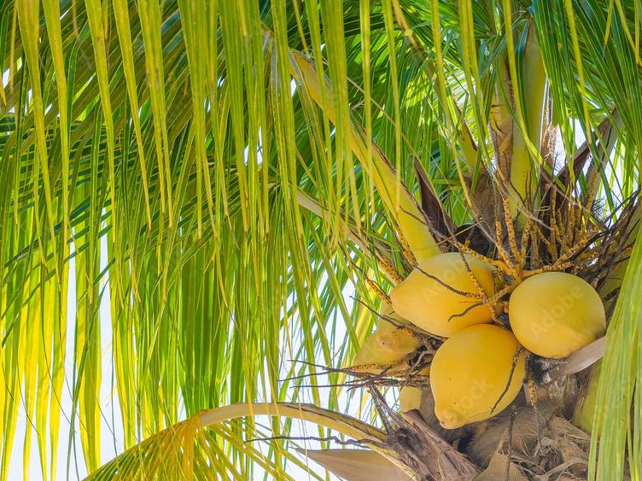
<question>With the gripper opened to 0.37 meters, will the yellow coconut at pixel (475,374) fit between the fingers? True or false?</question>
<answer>True</answer>
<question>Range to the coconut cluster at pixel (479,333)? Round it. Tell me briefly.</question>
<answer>The camera is 2.5 meters from the coconut cluster at pixel (479,333).</answer>
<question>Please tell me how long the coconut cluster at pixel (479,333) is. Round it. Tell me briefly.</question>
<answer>It's about 0.5 meters long.</answer>
